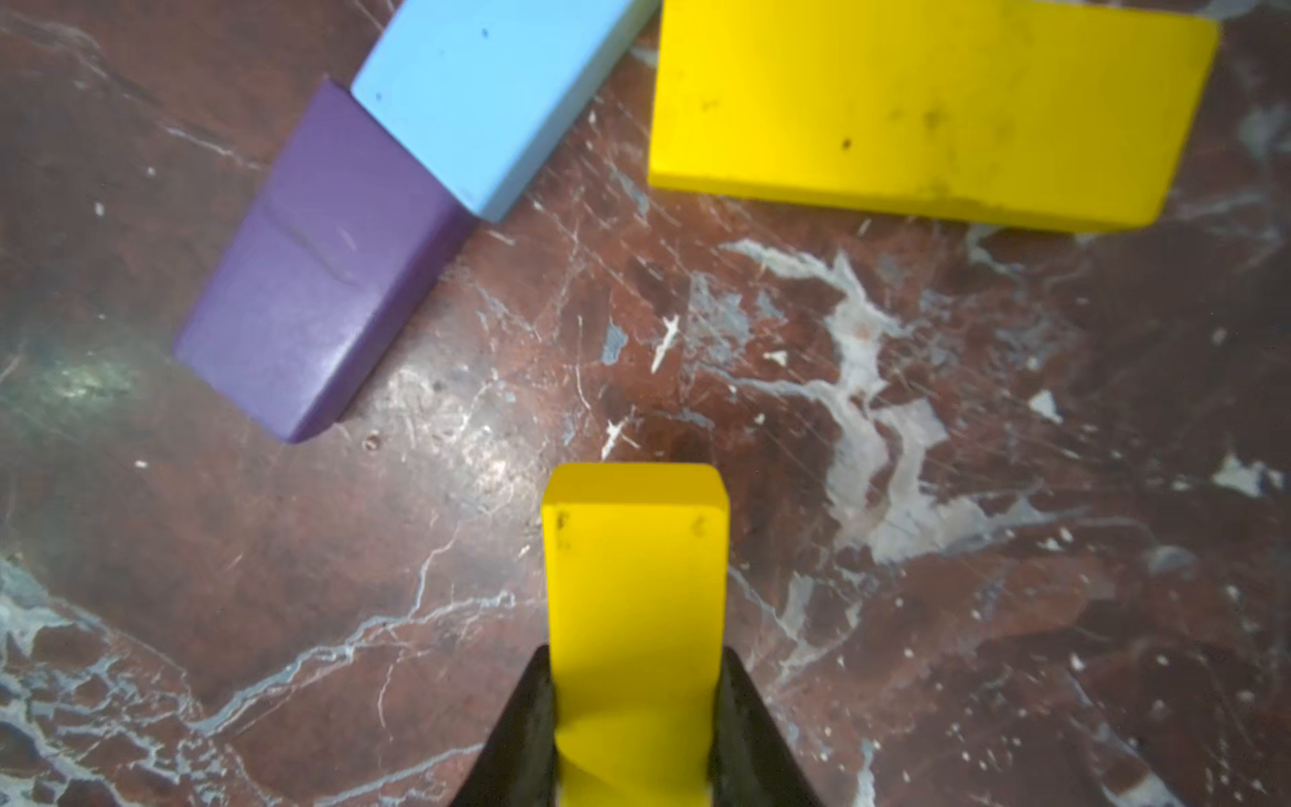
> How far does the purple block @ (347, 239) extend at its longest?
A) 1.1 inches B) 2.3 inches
B)
